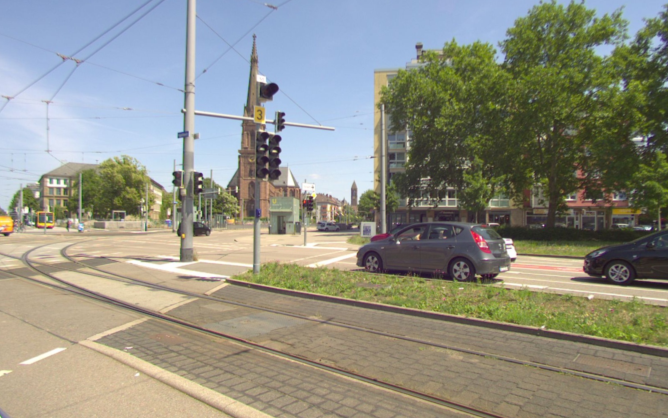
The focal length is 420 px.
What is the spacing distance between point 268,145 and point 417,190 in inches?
1549

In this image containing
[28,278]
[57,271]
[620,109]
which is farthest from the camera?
[620,109]

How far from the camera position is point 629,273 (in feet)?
33.1

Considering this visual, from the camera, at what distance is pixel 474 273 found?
32.0 feet

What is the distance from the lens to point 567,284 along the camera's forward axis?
385 inches

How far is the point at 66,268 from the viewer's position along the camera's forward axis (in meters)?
13.9

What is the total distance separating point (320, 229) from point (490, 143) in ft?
140

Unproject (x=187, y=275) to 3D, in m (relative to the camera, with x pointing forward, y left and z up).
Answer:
(11.65, 4.04, -1.79)

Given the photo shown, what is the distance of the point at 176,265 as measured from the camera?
47.2ft

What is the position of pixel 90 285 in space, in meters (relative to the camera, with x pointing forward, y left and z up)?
(9.85, 5.69, -1.75)

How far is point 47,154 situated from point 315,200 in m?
16.4

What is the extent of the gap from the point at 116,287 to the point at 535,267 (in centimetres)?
1317

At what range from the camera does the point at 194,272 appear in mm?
12236

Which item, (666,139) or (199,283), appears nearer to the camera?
(199,283)

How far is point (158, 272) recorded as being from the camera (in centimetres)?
1237

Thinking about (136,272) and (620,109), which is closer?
(136,272)

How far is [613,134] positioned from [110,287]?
117 feet

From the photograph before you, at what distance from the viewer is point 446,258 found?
10.3 meters

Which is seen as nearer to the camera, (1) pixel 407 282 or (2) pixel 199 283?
(1) pixel 407 282

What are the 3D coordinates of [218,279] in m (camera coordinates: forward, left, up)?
(10.58, 2.89, -1.73)

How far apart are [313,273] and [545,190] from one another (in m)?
41.4

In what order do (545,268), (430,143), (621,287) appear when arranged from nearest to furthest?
(621,287) → (545,268) → (430,143)

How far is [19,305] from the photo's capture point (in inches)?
291
